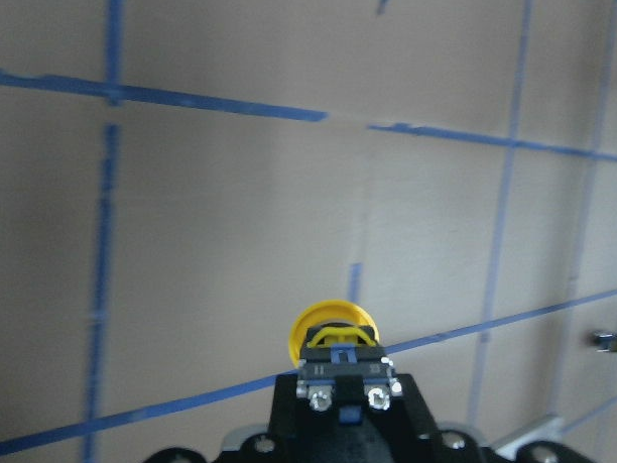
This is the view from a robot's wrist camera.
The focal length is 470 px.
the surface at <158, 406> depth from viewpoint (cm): 39.3
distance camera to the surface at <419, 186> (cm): 55.2
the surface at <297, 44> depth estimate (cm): 43.6
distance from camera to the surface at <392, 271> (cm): 55.3
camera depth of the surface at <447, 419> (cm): 64.5
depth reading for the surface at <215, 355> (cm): 42.4
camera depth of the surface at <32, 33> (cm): 29.9
